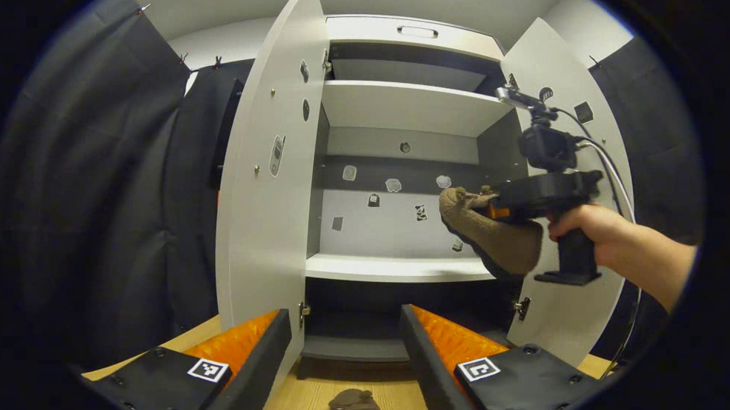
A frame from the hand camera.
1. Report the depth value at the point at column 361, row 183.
76.4 centimetres.
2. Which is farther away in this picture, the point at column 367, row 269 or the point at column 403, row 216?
The point at column 403, row 216, I'd say.
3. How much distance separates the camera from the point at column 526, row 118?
46.3 centimetres from the camera.
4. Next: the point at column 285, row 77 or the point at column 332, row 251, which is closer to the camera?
The point at column 285, row 77, by the look of it.
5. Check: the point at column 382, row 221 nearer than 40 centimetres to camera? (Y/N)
N
